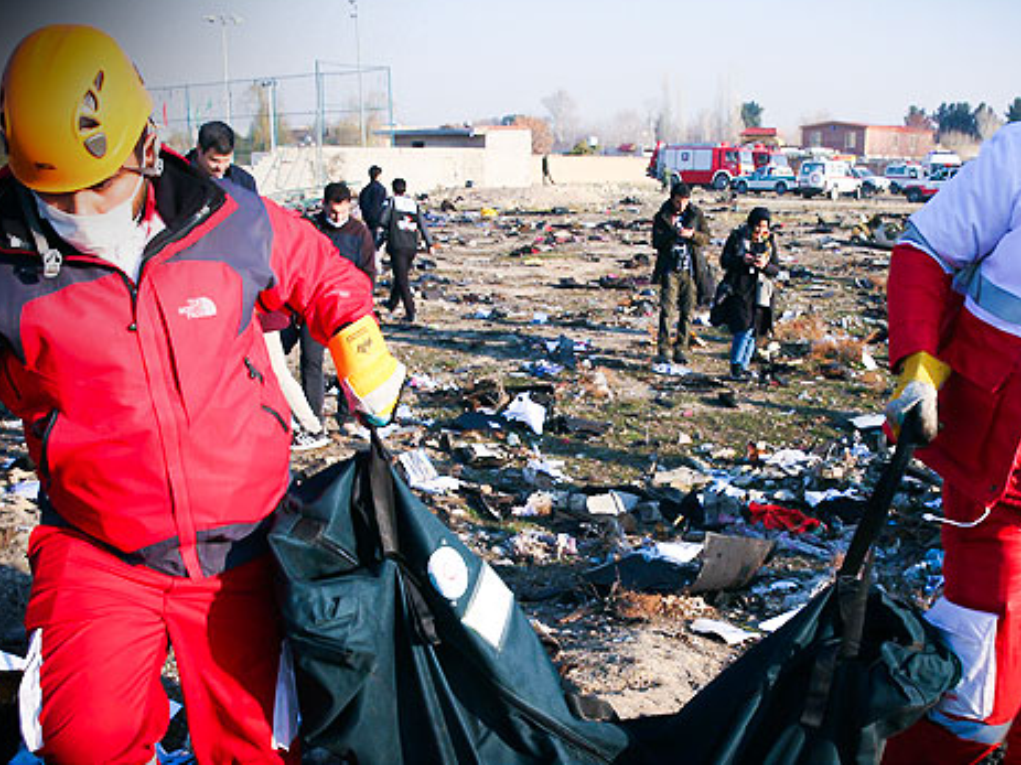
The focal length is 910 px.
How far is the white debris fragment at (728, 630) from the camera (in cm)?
382.6
